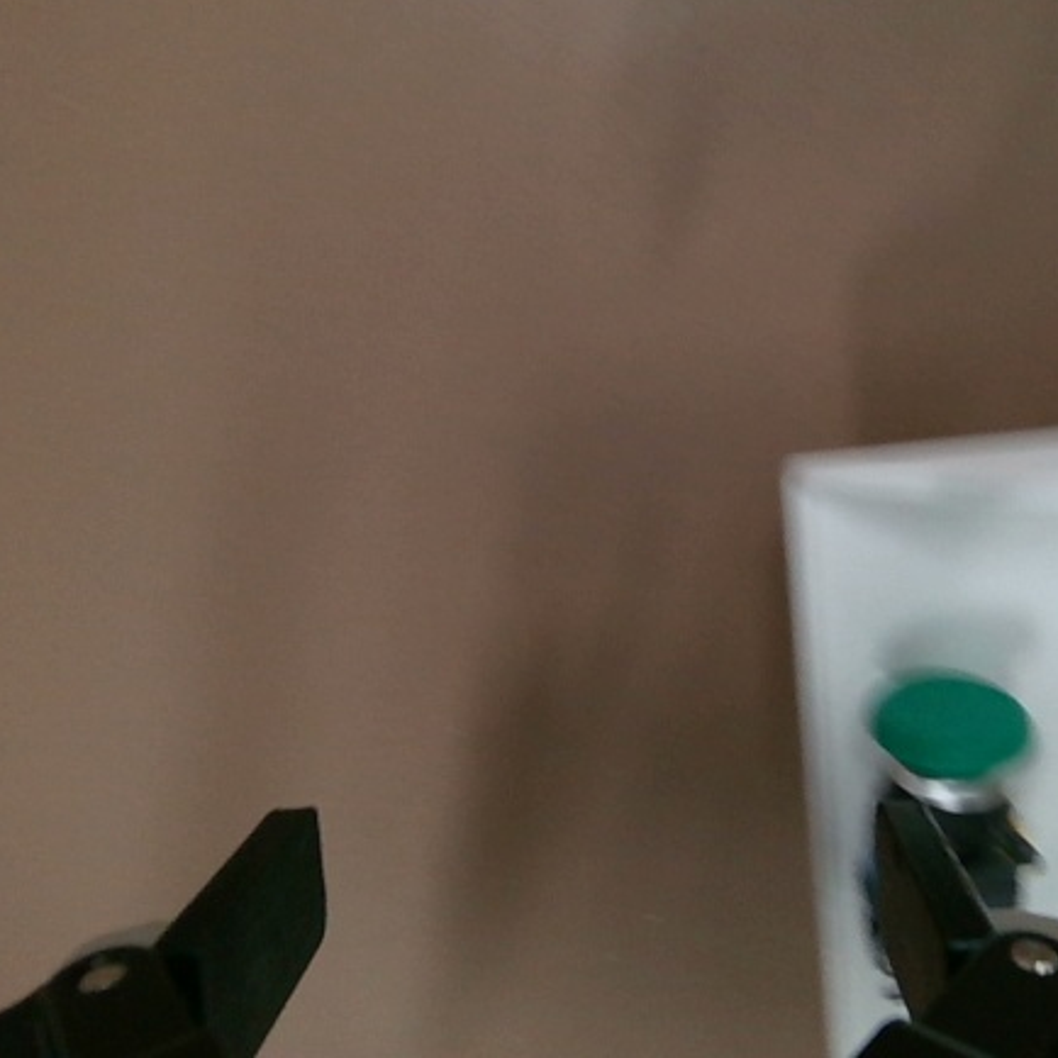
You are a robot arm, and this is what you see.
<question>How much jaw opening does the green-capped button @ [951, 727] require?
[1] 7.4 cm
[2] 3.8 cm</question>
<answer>[2] 3.8 cm</answer>
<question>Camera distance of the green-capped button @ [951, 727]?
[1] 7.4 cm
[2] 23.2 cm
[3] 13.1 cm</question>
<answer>[2] 23.2 cm</answer>
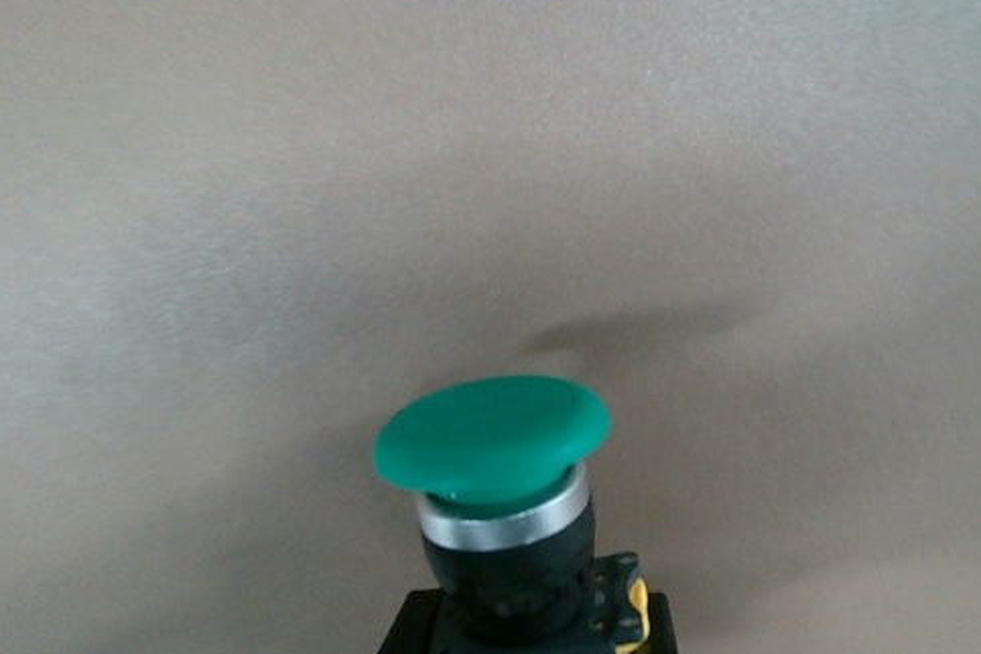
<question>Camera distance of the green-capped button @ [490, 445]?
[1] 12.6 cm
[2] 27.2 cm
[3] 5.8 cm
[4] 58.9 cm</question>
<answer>[1] 12.6 cm</answer>
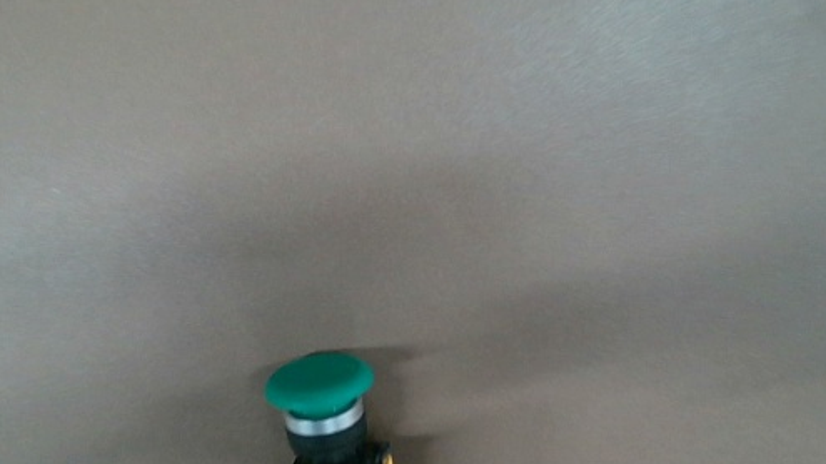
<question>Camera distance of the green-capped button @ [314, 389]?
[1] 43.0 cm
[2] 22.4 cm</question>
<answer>[2] 22.4 cm</answer>
